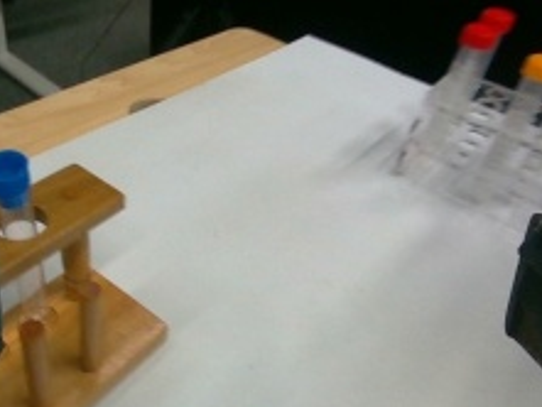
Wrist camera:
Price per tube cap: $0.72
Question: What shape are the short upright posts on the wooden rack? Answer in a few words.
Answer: Round, like cylinders

Question: Which of the blue-capped tubes at (x=8, y=177) and point (x=533, y=160) is the camera farther from?
Answer: point (x=533, y=160)

Question: how about point (x=175, y=153), is it farther than 20 cm from the camera
Write 1 for yes and 0 for no.
Answer: 1

Question: depth of point (x=177, y=324)
Answer: 29.5 cm

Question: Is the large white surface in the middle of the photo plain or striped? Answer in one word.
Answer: Plain

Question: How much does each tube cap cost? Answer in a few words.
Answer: $0.72

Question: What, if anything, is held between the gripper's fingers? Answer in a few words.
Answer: Nothing

